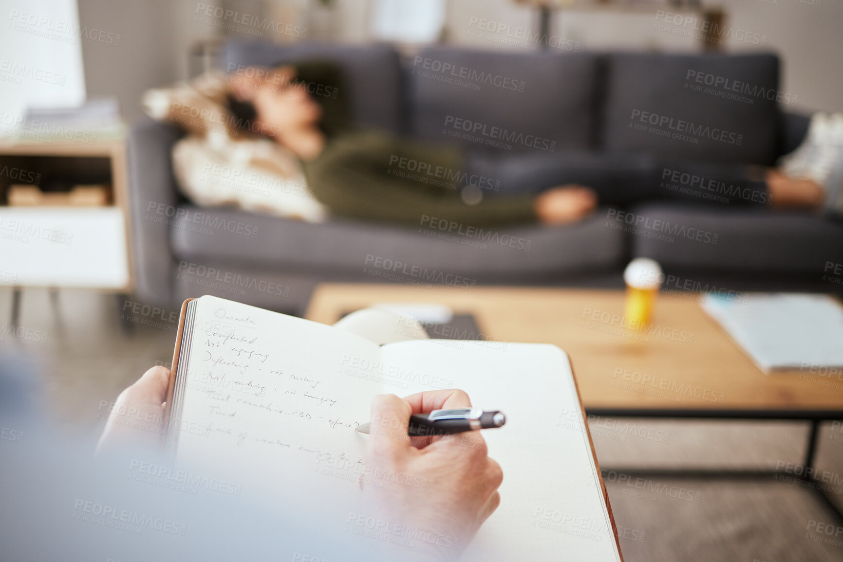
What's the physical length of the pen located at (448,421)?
0.15 m
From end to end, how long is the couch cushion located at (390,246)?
1.03 m
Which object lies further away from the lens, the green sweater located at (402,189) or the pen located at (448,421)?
the green sweater
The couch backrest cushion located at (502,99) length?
0.52 m
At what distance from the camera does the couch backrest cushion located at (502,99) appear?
2.28 m
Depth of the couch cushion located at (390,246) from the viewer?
1.90 m
